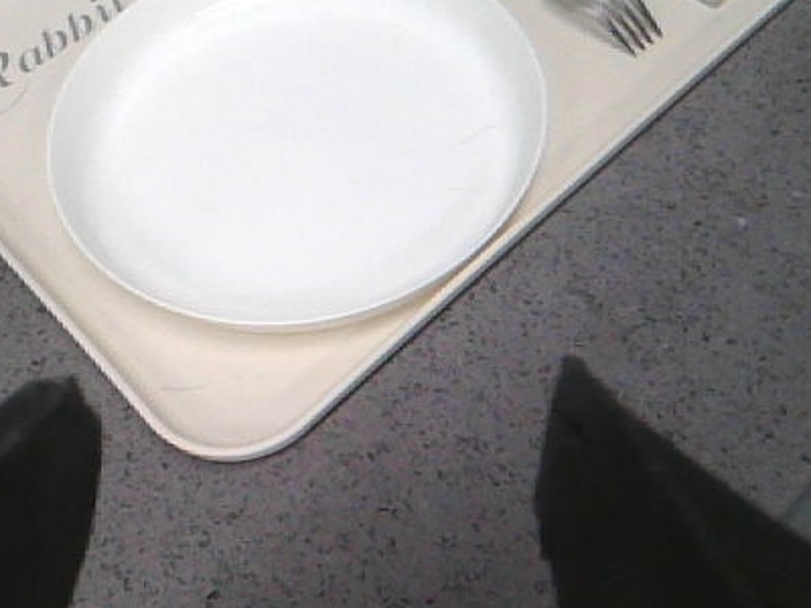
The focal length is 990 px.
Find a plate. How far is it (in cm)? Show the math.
Pixel: (301, 130)
Edge pixels: (49, 135), (544, 135)
Apparent size = 544 - 49 = 495 px
True size: about 18.2 cm
Distance = focal length * true size / apparent size = 990 * 18.2 / 495 = 36.4 cm
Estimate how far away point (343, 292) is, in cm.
33.4
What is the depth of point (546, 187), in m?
0.35
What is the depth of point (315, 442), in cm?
31.2
